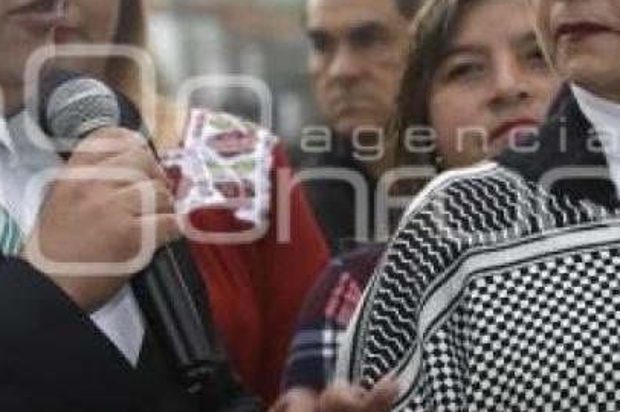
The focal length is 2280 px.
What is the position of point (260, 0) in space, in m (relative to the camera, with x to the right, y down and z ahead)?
(-1.12, -4.63, 51.37)

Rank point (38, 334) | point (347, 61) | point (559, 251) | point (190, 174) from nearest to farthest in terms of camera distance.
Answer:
1. point (38, 334)
2. point (559, 251)
3. point (190, 174)
4. point (347, 61)

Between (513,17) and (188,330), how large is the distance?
179cm

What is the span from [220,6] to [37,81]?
4540 cm

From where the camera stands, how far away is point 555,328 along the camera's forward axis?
10.7 feet

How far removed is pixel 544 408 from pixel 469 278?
23 centimetres

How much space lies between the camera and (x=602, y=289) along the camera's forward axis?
10.8ft

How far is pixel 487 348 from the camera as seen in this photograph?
3.28m

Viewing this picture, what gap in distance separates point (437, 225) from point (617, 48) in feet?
1.26

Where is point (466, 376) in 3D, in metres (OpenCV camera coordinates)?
(0.23, 0.24, 3.29)

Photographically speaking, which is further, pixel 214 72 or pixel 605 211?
pixel 214 72

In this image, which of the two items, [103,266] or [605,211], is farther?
[605,211]

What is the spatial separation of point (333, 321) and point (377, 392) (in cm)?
124

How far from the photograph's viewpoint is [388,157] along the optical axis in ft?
15.2

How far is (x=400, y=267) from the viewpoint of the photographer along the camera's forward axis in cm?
336

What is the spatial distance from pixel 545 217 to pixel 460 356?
0.81ft

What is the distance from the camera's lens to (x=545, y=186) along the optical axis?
11.1ft

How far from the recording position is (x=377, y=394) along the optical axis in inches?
111

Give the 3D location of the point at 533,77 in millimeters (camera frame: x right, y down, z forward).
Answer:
(434, -250, 4420)

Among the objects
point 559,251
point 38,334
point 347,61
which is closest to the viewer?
point 38,334

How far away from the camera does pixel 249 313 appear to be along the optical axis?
4.39 m

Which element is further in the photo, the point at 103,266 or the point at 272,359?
the point at 272,359

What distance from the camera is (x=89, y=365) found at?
2.72 m
